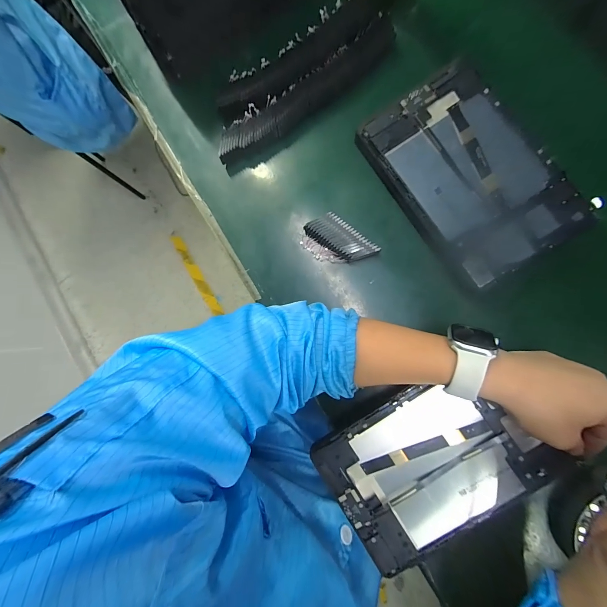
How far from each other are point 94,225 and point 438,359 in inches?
59.40

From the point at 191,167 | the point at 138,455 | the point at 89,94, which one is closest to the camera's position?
the point at 138,455

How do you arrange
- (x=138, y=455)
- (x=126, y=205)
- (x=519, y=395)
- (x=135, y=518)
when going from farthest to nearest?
(x=126, y=205) > (x=519, y=395) > (x=138, y=455) > (x=135, y=518)

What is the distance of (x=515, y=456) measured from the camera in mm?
305

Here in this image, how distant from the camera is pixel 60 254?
1271mm

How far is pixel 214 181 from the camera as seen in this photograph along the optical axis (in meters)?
0.397

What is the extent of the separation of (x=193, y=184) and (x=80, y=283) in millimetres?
1199

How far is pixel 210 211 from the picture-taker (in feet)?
1.294

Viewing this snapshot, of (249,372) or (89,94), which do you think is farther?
(89,94)

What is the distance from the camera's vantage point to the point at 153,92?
41.6 cm

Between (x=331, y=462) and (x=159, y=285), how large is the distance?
1.141 meters

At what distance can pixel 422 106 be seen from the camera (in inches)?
13.48

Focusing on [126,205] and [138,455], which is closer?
[138,455]

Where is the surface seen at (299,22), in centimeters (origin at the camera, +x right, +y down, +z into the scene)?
(-0.6, -41.5, 42.3)

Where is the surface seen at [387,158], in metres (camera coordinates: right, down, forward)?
(0.102, -0.175, 0.344)

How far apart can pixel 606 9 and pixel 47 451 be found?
803 millimetres

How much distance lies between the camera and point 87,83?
2.503ft

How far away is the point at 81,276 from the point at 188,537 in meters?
1.457

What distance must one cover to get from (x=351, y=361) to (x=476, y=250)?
193 millimetres

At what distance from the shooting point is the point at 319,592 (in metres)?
0.213

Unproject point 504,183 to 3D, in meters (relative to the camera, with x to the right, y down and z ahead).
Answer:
(0.225, -0.135, 0.321)

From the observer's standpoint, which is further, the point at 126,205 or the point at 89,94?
the point at 126,205

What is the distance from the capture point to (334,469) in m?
0.323
